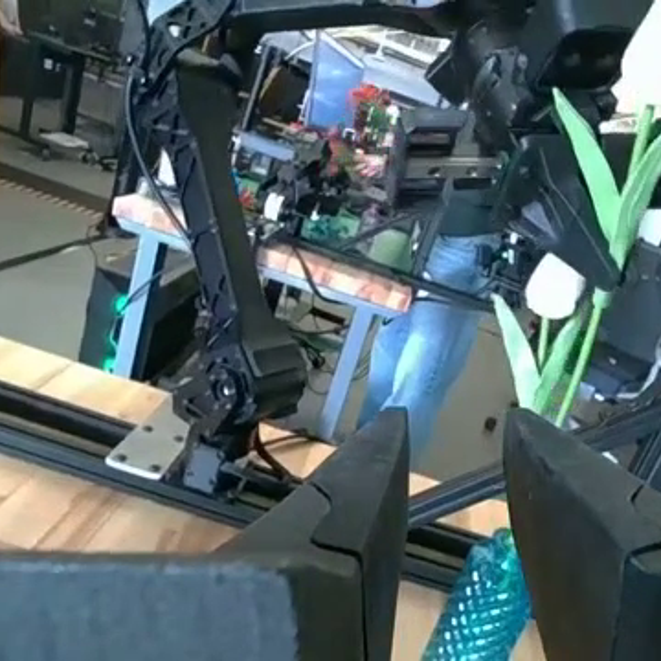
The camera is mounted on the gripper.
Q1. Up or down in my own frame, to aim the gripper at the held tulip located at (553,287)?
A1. down

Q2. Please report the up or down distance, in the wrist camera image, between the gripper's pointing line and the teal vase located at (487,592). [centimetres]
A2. 23.8 cm down

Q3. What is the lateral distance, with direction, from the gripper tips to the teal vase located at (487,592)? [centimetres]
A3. 4.2 cm to the right

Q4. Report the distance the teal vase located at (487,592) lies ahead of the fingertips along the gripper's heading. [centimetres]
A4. 21.5 cm

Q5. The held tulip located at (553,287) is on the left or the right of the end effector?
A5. right

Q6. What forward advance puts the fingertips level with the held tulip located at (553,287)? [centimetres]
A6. 22.4 cm

